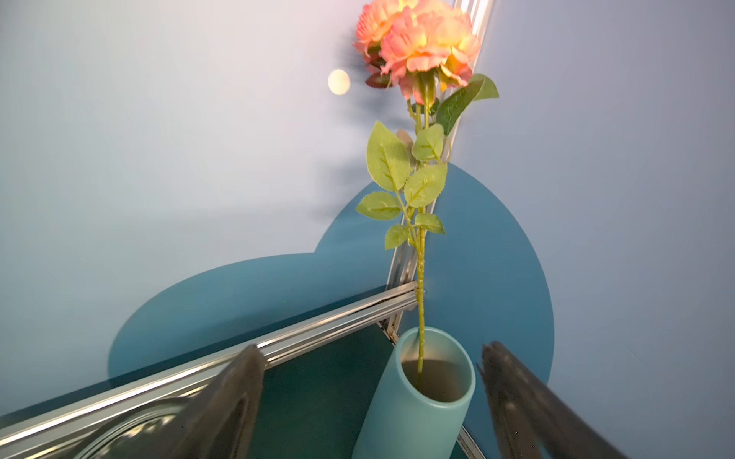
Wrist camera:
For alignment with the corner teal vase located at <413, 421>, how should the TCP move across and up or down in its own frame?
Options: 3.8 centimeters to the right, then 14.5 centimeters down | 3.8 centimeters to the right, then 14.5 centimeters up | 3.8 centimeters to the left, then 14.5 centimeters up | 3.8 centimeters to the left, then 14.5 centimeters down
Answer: 3.8 centimeters to the right, then 14.5 centimeters down
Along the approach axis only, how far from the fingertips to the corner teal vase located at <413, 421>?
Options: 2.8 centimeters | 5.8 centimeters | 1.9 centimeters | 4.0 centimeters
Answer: 5.8 centimeters
